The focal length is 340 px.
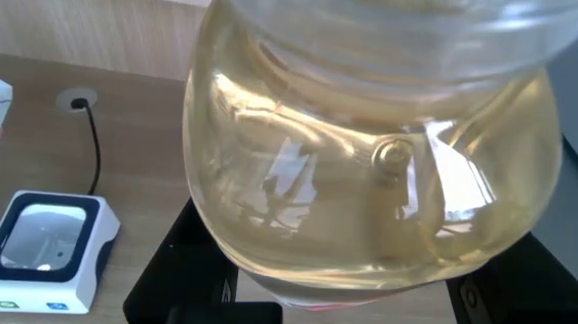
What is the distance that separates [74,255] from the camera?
334mm

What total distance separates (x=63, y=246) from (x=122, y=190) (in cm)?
12.1

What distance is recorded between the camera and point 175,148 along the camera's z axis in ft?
1.681

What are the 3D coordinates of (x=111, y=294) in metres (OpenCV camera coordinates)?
(-0.198, 0.148, 0.372)

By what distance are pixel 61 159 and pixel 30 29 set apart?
0.780 feet

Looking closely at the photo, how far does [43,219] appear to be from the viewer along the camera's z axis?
35.2cm

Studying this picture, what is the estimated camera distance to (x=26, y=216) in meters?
0.350

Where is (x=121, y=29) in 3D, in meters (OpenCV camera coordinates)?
(-0.262, -0.208, 0.521)

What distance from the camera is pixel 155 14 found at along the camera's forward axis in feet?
1.637

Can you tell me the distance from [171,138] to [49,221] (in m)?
0.209

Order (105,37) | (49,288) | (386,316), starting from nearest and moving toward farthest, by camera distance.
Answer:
1. (49,288)
2. (386,316)
3. (105,37)

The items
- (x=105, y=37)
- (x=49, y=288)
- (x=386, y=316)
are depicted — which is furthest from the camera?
(x=105, y=37)

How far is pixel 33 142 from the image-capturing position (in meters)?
0.473

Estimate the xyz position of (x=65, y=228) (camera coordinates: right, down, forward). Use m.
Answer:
(-0.235, 0.069, 0.352)

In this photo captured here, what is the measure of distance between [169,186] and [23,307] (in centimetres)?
19.9

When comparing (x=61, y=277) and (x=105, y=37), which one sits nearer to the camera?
(x=61, y=277)

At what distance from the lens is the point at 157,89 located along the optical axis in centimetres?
58.6

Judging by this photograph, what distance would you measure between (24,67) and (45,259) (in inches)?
15.71

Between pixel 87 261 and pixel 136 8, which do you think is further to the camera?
pixel 136 8

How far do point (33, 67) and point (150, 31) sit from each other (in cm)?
22.5

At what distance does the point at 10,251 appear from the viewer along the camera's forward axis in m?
0.330

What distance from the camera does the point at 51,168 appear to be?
45.3cm
